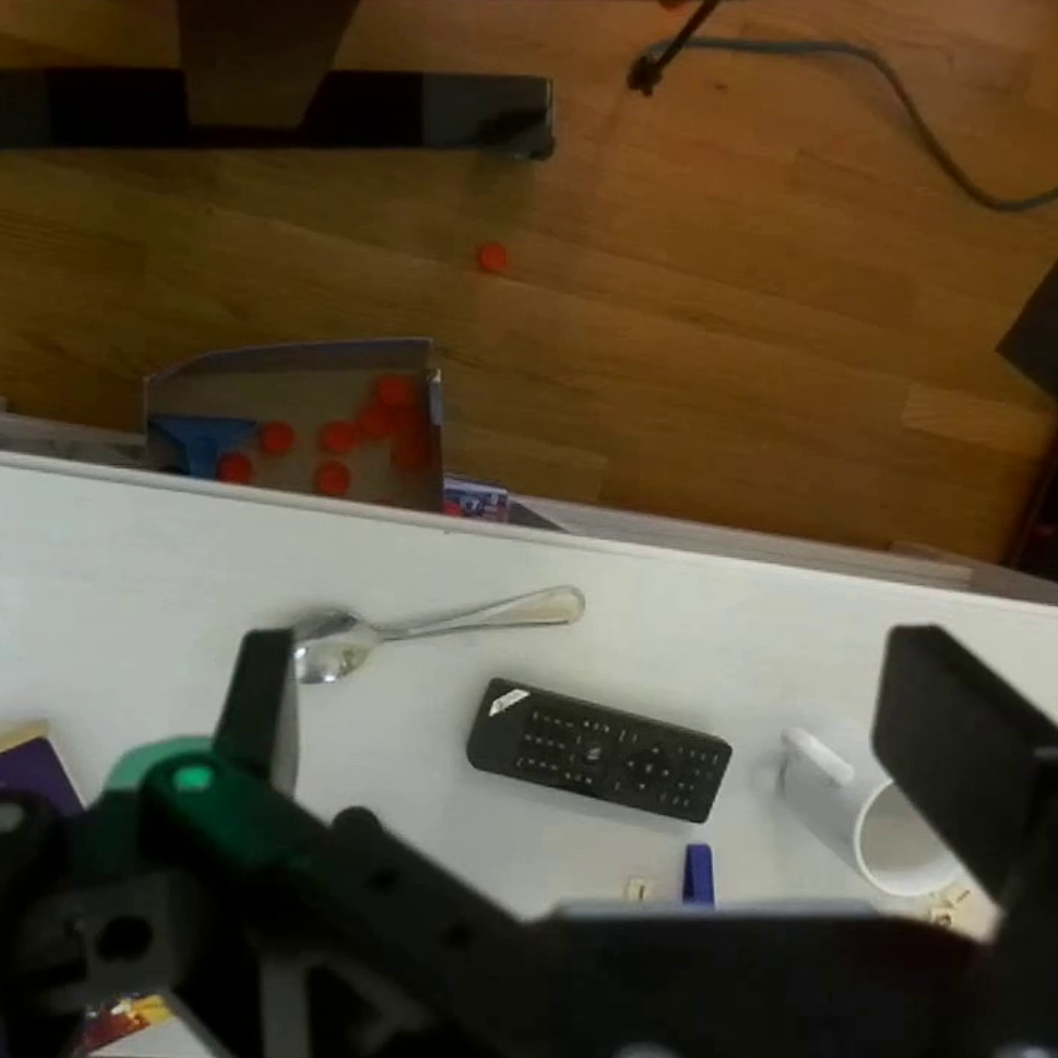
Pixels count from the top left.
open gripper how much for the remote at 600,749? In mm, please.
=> Approximately 57 mm.
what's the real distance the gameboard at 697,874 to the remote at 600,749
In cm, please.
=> I get 12.2 cm.
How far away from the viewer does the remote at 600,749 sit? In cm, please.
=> About 65.4 cm.
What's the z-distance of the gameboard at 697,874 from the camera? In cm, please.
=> Depth: 69.9 cm.
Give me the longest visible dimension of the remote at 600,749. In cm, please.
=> About 15.8 cm, I think.
